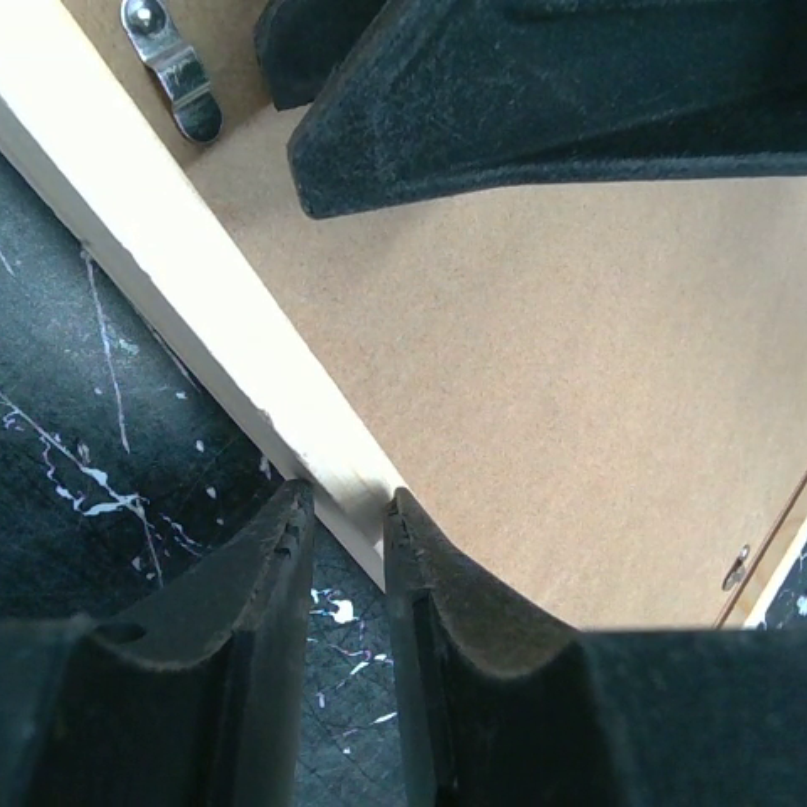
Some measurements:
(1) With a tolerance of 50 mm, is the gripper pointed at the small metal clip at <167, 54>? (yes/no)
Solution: no
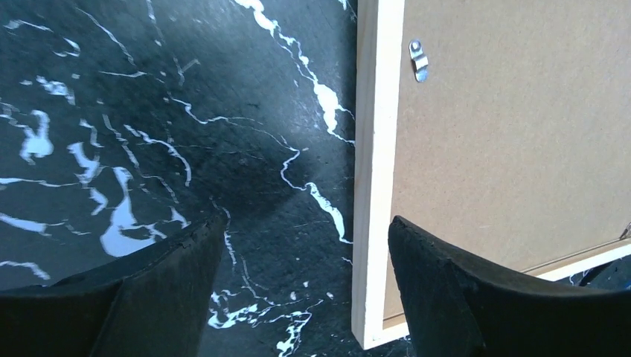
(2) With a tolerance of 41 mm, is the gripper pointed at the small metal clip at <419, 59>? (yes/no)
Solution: no
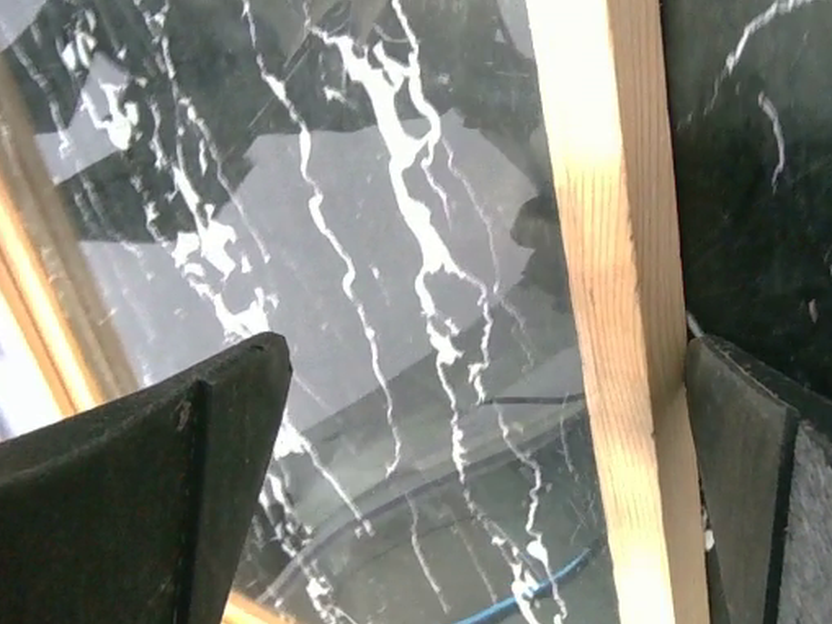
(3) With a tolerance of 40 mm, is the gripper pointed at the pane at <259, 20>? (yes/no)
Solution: no
